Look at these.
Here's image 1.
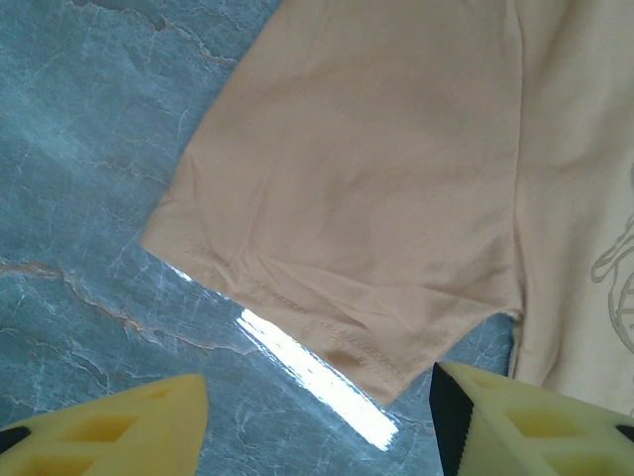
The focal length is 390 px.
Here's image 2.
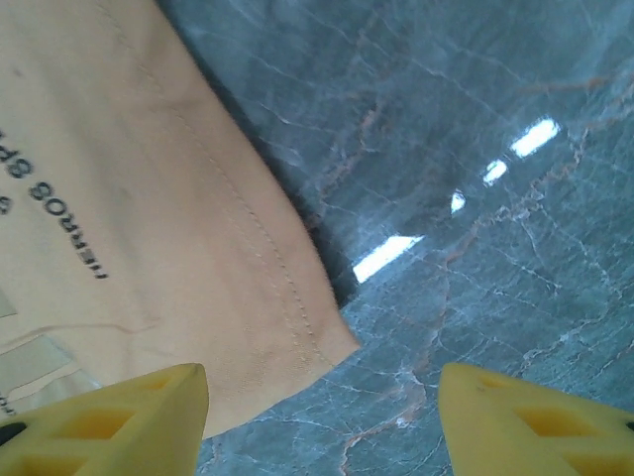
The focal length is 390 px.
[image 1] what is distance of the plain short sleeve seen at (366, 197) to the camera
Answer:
16.5 centimeters
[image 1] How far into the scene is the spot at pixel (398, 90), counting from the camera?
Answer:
15.2 centimeters
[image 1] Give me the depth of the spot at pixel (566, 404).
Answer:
6.8 centimeters
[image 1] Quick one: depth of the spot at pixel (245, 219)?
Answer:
16.9 centimeters
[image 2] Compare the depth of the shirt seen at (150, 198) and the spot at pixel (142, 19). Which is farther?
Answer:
The shirt seen at (150, 198)
